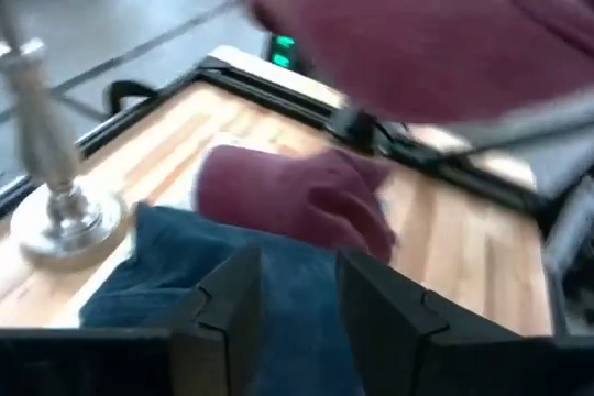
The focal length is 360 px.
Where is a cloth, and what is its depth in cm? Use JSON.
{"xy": [305, 199], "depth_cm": 30.9}
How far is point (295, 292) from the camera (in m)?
0.249
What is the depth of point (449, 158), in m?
0.706
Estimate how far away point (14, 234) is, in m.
0.430
